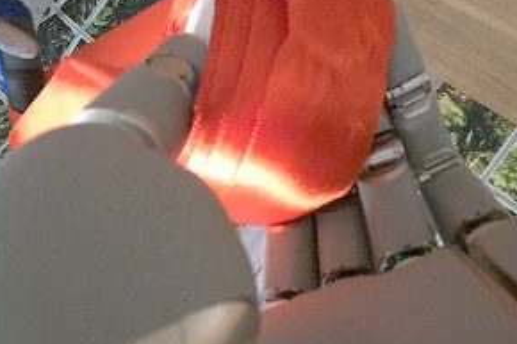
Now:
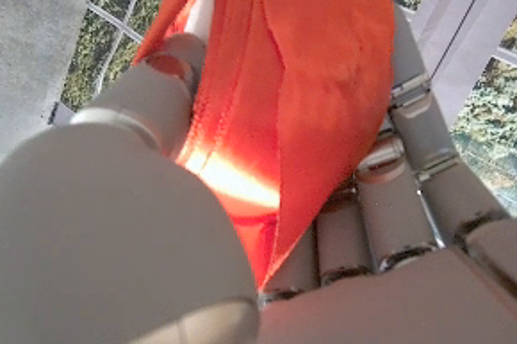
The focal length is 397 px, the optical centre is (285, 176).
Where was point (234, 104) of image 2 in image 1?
moved
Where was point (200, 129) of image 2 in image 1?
moved
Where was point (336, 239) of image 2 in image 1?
moved
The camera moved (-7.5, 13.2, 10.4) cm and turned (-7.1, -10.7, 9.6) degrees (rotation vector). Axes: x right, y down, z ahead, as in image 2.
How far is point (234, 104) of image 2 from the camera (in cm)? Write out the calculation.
In image 1: it moved, so can't triangulate
Depth by eye ~ 9.6 cm
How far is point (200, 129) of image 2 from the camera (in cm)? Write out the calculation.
In image 1: it moved, so can't triangulate
Depth by eye ~ 9.5 cm
